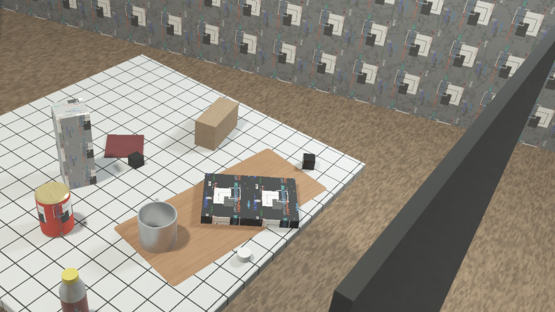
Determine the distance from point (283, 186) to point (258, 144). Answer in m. 0.2 metres
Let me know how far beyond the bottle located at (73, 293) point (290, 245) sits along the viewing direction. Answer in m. 1.6 metres
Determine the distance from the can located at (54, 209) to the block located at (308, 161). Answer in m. 0.7 metres
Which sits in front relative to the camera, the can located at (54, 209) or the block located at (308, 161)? the can
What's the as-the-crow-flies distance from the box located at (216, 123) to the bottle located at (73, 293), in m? 0.7 metres
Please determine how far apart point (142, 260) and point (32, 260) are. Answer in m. 0.2 metres
